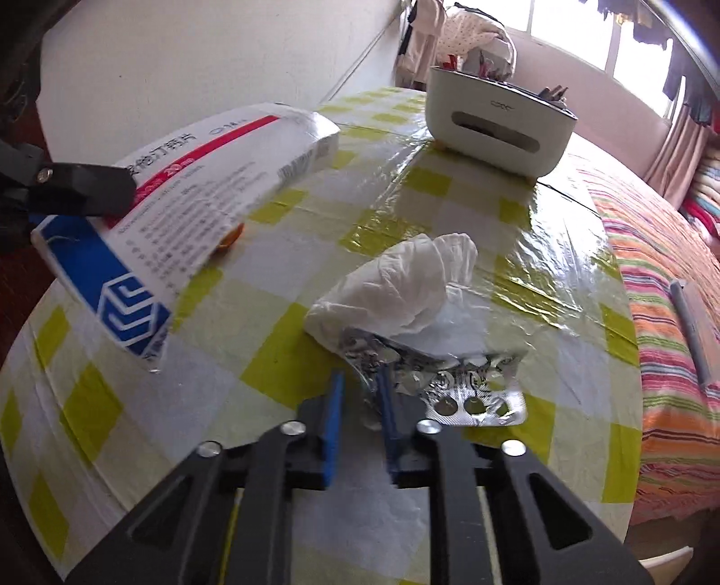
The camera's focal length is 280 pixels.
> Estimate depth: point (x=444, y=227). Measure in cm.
around 21.6 cm
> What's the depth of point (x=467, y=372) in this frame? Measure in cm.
around 12.3 cm
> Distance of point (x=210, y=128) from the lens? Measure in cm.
around 9.8 cm
